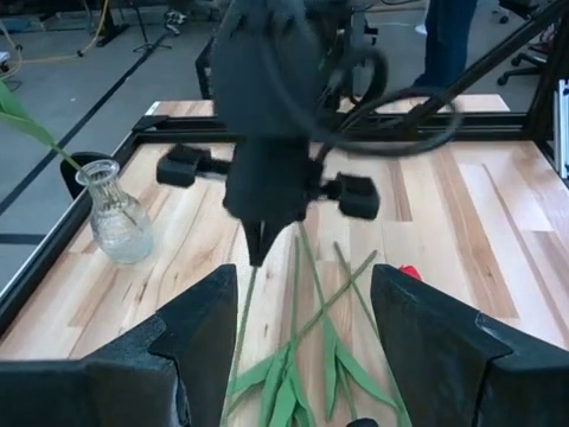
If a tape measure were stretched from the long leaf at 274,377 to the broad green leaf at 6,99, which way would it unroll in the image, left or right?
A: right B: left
B

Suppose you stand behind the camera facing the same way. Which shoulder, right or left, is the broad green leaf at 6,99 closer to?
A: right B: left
B

